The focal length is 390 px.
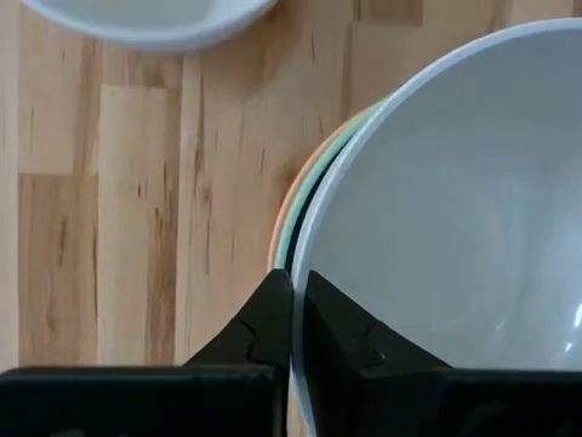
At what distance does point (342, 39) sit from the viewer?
22.0 centimetres

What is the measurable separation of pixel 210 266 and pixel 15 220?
0.361ft

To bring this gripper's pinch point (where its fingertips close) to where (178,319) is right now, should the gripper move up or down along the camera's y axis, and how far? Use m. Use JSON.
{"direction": "down", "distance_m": 0.038}

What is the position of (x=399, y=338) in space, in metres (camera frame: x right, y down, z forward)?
(0.019, 0.021, 0.070)

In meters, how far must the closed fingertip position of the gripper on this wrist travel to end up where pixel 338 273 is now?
0.018

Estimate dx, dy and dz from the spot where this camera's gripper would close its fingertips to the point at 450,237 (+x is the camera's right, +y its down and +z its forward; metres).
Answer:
(0.053, -0.013, 0.031)

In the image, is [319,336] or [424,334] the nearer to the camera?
[319,336]

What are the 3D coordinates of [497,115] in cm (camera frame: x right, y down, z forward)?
(6.3, -3.2, 12.5)

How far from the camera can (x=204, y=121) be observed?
21.4 centimetres

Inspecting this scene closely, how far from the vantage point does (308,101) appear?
221 millimetres

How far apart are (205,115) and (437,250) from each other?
0.460ft

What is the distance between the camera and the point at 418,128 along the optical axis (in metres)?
0.118

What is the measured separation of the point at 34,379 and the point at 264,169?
192 mm

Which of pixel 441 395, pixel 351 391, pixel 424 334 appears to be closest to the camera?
pixel 441 395

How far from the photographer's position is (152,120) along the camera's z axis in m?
0.211

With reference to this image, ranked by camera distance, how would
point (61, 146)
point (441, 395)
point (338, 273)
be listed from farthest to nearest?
1. point (61, 146)
2. point (338, 273)
3. point (441, 395)

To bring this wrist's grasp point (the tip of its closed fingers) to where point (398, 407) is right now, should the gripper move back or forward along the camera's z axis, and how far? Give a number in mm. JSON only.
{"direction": "back", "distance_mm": 61}

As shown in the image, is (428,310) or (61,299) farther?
(61,299)

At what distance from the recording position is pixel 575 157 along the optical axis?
0.450 ft

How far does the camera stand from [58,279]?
8.27 inches

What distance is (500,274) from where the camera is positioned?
149mm

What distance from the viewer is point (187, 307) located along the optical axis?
22.1 cm

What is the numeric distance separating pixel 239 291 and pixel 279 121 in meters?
0.099

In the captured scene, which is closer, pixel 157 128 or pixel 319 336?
pixel 319 336

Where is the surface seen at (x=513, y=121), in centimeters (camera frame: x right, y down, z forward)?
(7.0, -3.0, 12.8)

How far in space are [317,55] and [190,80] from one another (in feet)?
0.233

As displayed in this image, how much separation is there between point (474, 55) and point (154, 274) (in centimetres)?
18.3
